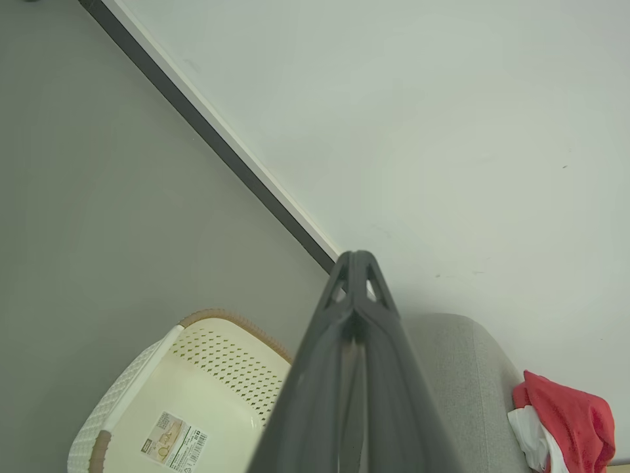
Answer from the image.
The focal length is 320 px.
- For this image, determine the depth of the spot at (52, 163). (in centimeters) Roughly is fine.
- Approximately 48 cm
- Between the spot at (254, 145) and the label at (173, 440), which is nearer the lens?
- The label at (173, 440)
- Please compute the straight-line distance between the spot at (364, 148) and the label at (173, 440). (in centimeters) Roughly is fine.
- Approximately 57 cm
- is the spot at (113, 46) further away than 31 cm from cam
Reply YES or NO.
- YES
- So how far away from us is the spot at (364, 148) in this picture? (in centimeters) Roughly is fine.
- Approximately 61 cm
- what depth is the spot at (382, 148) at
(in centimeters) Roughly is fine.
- Approximately 60 cm
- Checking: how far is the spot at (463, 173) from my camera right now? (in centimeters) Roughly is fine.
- Approximately 59 cm
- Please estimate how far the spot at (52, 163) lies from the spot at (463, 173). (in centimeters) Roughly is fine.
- Approximately 67 cm
